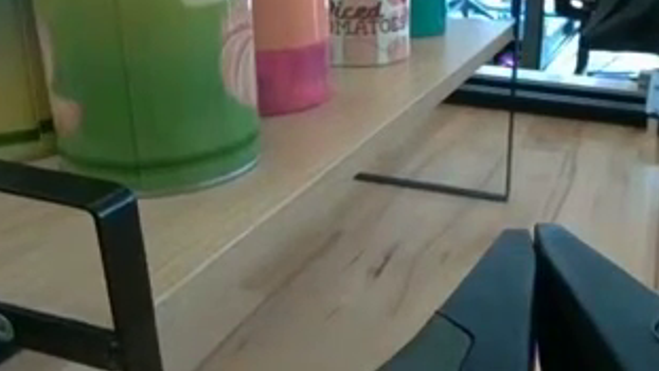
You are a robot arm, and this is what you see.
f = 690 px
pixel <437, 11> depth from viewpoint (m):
0.456
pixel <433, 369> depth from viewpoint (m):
0.063
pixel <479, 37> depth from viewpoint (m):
0.451
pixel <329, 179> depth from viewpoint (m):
0.253
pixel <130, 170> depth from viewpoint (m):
0.232
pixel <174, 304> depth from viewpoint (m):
0.184
